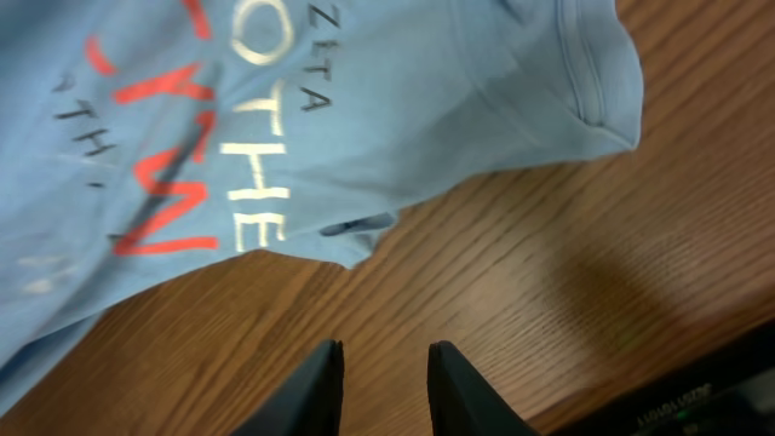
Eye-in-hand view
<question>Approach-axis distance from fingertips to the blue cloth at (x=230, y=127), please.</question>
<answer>14.0 centimetres</answer>
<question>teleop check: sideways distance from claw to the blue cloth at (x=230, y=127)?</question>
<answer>8.4 centimetres to the left</answer>
